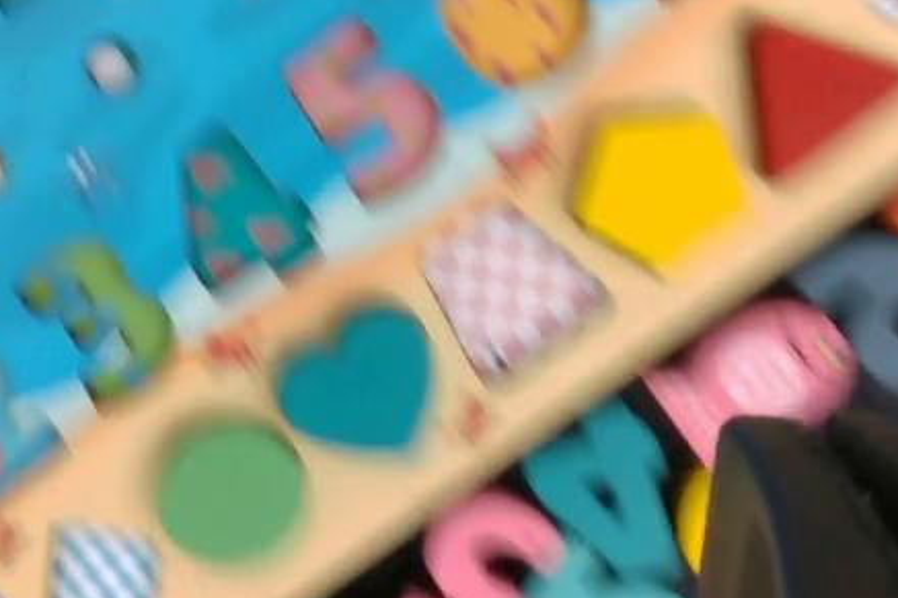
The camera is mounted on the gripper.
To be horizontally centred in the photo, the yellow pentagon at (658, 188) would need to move left.
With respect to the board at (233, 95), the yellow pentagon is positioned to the right in the frame.
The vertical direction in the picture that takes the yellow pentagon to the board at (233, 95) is up.
